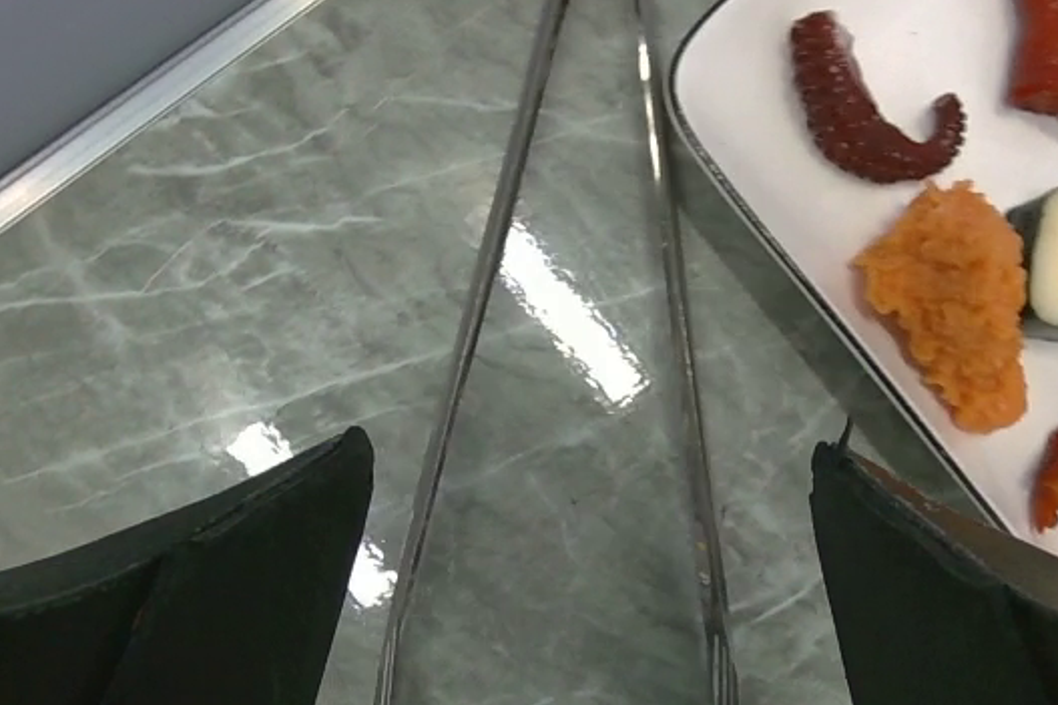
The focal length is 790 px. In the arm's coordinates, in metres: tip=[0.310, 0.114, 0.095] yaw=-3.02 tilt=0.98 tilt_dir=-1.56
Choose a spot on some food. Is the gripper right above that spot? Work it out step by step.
Food: pixel (954, 288)
Where the gripper would land: (554, 446)
Offset right in the picture ~ 0.101 m
Offset up in the picture ~ 0.043 m
Picture right, in the arm's axes = (cos(yaw), sin(yaw)) = (cos(-3.02), sin(-3.02)) = (-0.993, -0.121)
Picture up, in the arm's axes = (-sin(yaw), cos(yaw)) = (0.121, -0.993)
Move = offset right * picture right + offset up * picture up = 0.101 * (-0.993, -0.121) + 0.043 * (0.121, -0.993) = (-0.095, -0.055) m
Goal = tip + move = (0.310, 0.114) + (-0.095, -0.055) = (0.215, 0.059) m
Length of the move = sqrt((-0.095)**2 + (-0.055)**2) = 0.110 m
Lined up (within 0.02 m)? 0.110 >= 0.02, so no
